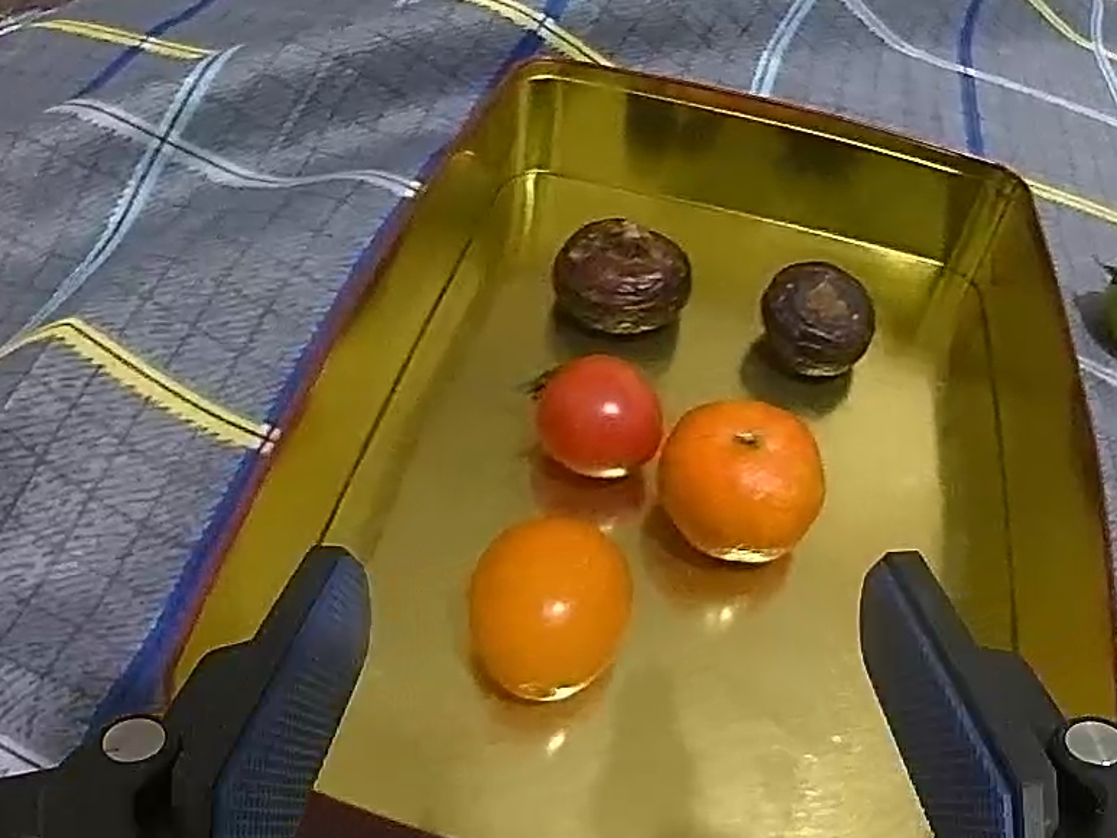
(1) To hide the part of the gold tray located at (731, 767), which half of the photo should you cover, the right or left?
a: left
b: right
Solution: b
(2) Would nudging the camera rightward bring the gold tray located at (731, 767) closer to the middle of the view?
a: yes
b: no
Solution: a
